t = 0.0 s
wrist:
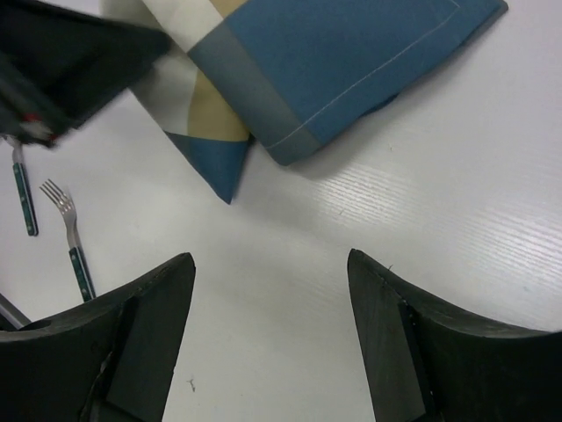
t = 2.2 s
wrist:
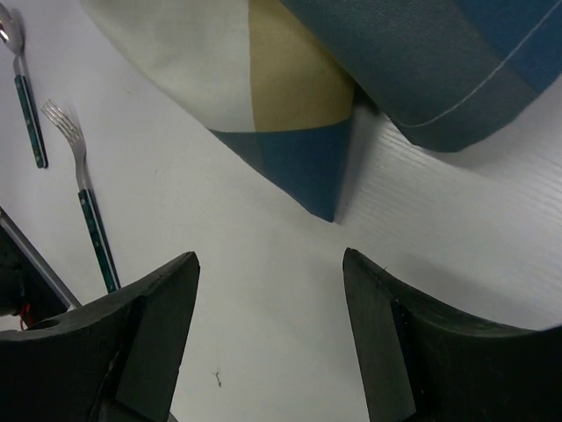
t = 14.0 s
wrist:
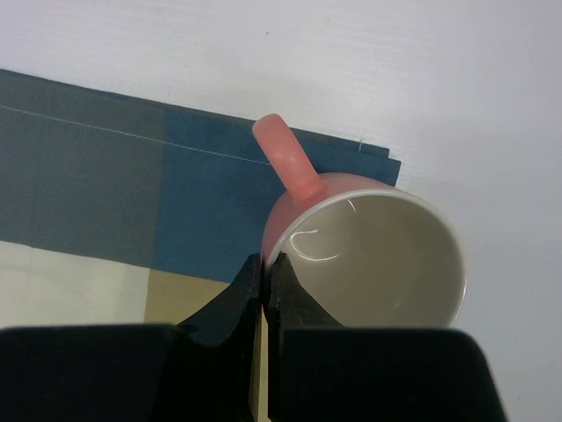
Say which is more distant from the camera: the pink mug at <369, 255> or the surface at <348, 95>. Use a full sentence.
Between the pink mug at <369, 255> and the surface at <348, 95>, the one lying at greater depth is the surface at <348, 95>.
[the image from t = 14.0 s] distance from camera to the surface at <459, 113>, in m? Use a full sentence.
The distance from the camera to the surface at <459, 113> comes out to 0.241 m.
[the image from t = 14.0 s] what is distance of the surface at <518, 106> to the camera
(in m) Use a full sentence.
The camera sees the surface at <518, 106> at a depth of 0.243 m.
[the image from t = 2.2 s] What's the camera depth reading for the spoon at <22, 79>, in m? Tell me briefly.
The depth of the spoon at <22, 79> is 0.399 m.
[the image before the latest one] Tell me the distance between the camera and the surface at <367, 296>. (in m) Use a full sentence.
The distance between the lens and the surface at <367, 296> is 0.109 m.
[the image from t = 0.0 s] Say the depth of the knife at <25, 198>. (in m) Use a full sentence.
The knife at <25, 198> appears at a camera distance of 0.478 m.
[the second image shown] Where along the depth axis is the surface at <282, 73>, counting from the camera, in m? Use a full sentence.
The distance from the camera to the surface at <282, 73> comes out to 0.145 m.
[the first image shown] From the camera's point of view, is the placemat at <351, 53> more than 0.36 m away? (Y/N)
N
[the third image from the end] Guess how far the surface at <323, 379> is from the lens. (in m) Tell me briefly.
The surface at <323, 379> sits 0.285 m from the camera.
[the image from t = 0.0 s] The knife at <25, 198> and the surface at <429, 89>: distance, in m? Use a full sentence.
The distance separating the knife at <25, 198> and the surface at <429, 89> is roughly 0.524 m.
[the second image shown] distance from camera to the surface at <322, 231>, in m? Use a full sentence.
The photo places the surface at <322, 231> at a depth of 0.217 m.
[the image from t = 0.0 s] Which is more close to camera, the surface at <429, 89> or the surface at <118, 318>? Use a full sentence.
Between the surface at <429, 89> and the surface at <118, 318>, the one more in the foreground is the surface at <118, 318>.
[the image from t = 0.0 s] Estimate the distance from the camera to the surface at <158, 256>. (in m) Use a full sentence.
The range from the camera to the surface at <158, 256> is 0.374 m.
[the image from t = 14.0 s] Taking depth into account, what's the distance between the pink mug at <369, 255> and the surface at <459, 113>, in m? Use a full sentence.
The direct distance between the pink mug at <369, 255> and the surface at <459, 113> works out to 0.130 m.
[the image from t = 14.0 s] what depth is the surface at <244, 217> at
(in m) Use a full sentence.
As far as I can tell, the surface at <244, 217> is 0.242 m from the camera.
